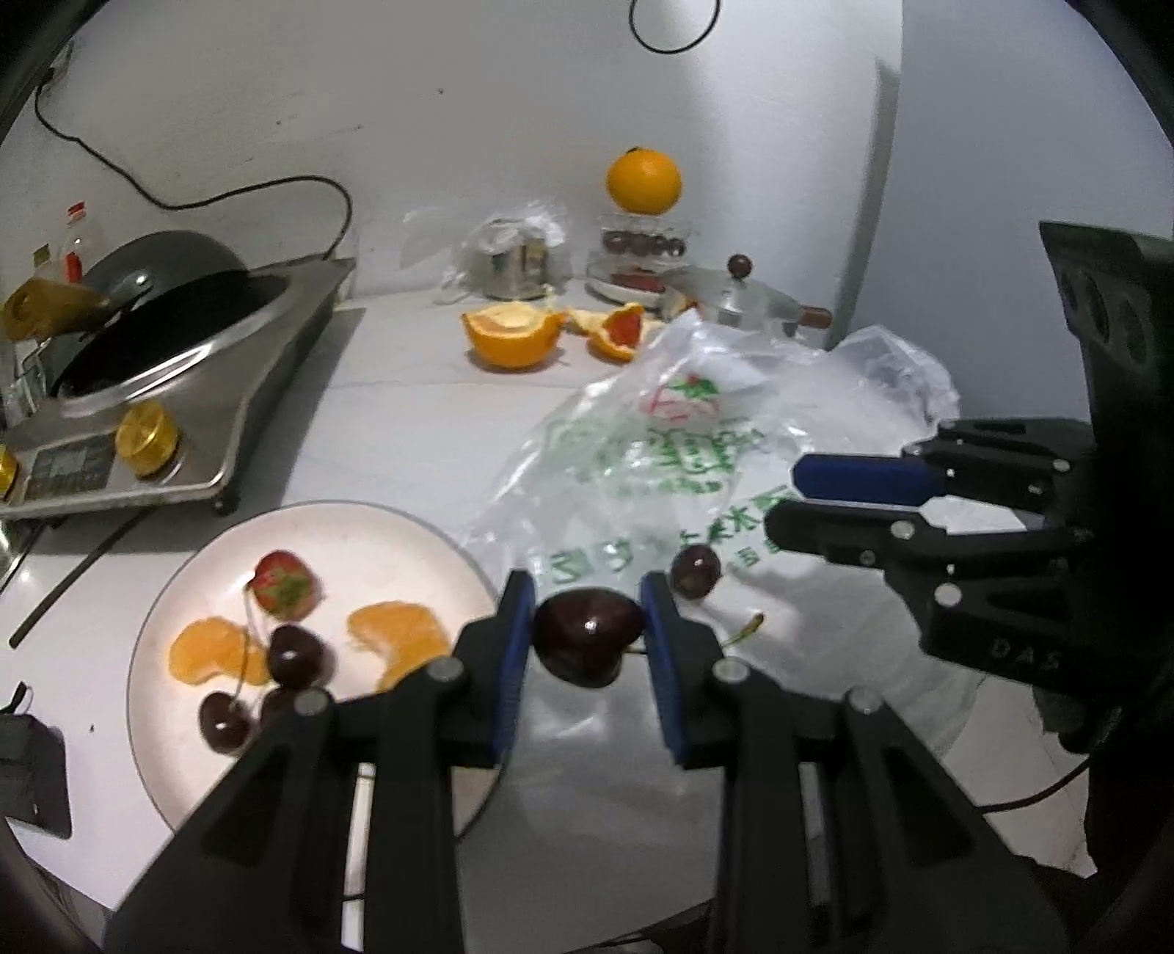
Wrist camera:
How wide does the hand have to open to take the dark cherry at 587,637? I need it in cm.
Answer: 2.5 cm
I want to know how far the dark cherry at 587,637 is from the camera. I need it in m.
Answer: 0.103 m
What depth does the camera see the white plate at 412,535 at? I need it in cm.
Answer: 19.6 cm
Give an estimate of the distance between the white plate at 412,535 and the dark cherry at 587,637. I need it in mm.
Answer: 123 mm
